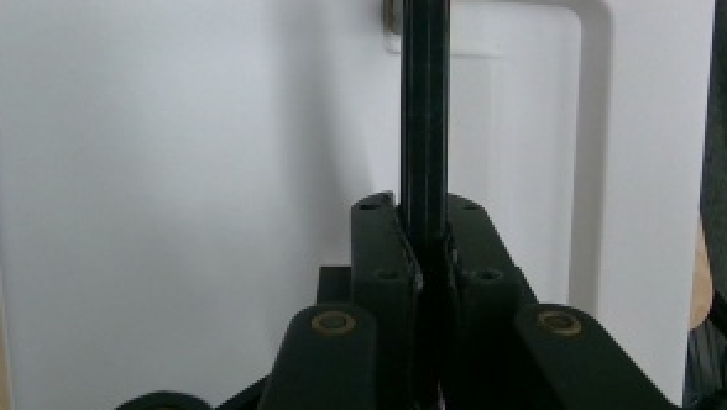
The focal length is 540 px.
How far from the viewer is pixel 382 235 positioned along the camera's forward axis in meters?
0.091

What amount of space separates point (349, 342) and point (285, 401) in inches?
0.51

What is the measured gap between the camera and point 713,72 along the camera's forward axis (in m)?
1.190

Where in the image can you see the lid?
(191, 161)

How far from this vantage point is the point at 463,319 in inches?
3.04

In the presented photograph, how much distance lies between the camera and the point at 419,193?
0.295 ft

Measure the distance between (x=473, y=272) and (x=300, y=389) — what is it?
0.105ft

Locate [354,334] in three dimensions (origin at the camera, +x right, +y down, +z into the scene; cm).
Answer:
(-0.1, 1.7, 7.0)

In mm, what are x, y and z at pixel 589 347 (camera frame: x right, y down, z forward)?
(29, 18, 67)

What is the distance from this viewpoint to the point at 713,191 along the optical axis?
1220 millimetres

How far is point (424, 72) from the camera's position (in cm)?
8.7

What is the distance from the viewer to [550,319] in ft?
0.241

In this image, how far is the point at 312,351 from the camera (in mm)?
66
